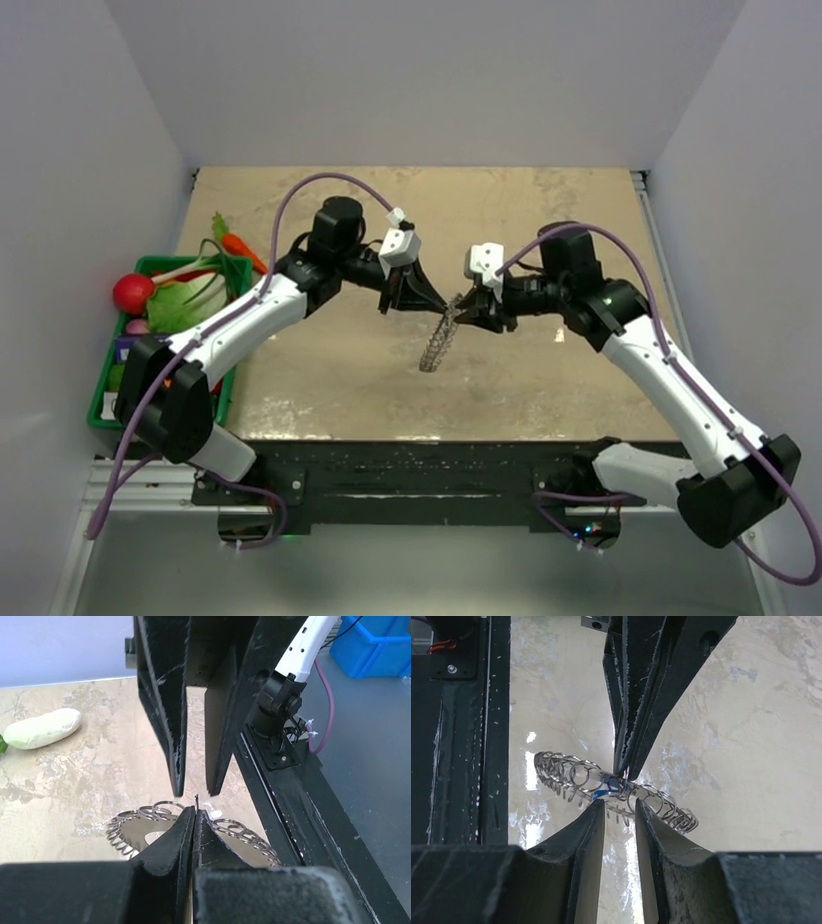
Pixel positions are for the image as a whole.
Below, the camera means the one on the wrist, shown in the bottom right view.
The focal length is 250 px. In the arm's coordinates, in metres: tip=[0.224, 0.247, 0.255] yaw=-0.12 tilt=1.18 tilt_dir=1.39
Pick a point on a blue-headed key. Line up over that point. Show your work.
Blue-headed key: pixel (605, 791)
Where the gripper would land: (600, 832)
Offset right in the image ≈ -0.007 m
Offset up in the image ≈ 0.010 m
Image right, in the arm's axes = (cos(yaw), sin(yaw)) = (cos(-0.12), sin(-0.12)) = (0.993, -0.120)
Image up, in the arm's axes = (-sin(yaw), cos(yaw)) = (0.120, 0.993)
Move = offset right · image right + offset up · image up = -0.007 · (0.993, -0.120) + 0.010 · (0.120, 0.993) = (-0.006, 0.011) m
New position = tip + move = (0.224, 0.247) + (-0.006, 0.011) = (0.218, 0.258) m
Length of the move = √((-0.006)² + 0.011²) = 0.013 m
Lined up before the move (within 0.02 m)? 0.013 < 0.02, so yes
